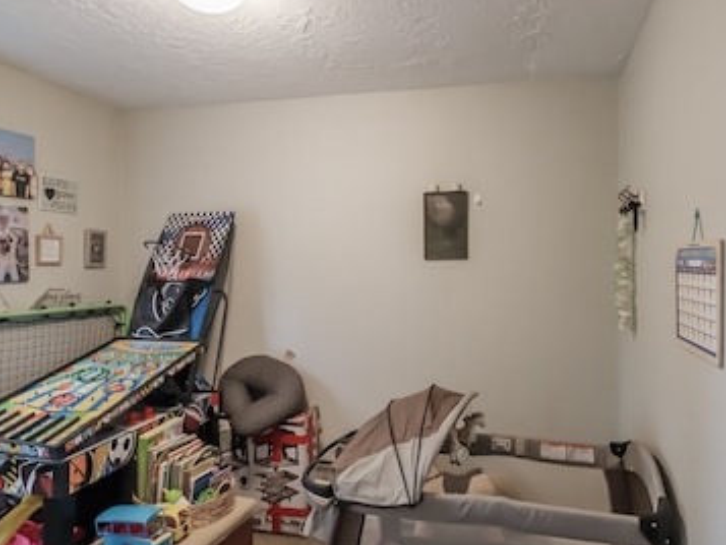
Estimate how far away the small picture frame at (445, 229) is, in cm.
285.5
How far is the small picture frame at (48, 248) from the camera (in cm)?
278.3
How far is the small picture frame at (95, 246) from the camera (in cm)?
310.5
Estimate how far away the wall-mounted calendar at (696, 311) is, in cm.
133.5
